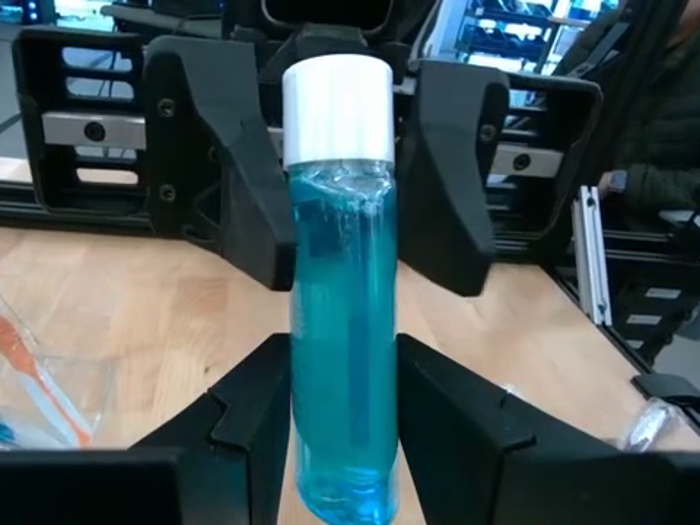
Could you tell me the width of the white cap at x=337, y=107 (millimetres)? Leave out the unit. 21
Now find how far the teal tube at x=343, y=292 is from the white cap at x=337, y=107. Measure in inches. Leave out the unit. 1.3
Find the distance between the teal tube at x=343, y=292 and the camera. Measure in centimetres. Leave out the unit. 8.7
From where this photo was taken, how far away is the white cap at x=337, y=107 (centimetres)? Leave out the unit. 8.7
